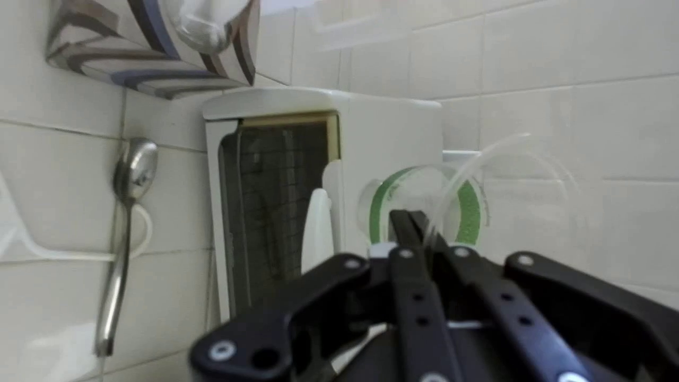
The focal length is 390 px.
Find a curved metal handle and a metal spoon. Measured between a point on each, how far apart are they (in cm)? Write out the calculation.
Curved metal handle: pixel (109, 314), depth ~ 36.7 cm
Metal spoon: pixel (138, 162), depth ~ 36.7 cm
Difference across the image ~ 14.6 cm
Depth difference = 36.7 - 36.7 = 0.0 cm
Straight-line distance = sqrt(difference across the image**2 + depth difference**2) = sqrt(14.6**2 + 0.0**2) = 14.6 cm
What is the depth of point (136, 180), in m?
0.371
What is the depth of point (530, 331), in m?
0.083
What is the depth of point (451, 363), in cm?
7.3
